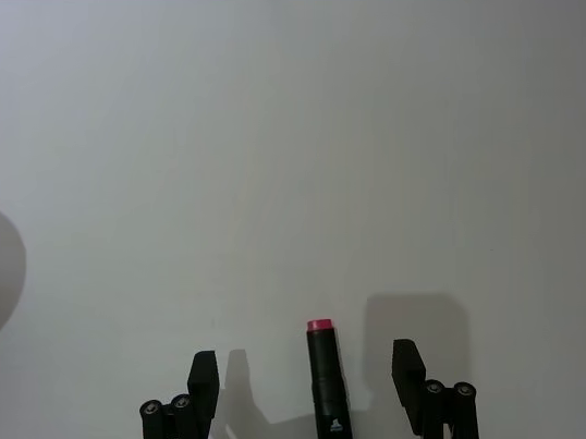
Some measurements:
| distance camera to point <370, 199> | 26.1 centimetres |
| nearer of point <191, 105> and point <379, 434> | Point <379, 434> |
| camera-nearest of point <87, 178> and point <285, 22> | Point <87, 178> |
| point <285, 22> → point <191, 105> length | 9.3 centimetres |
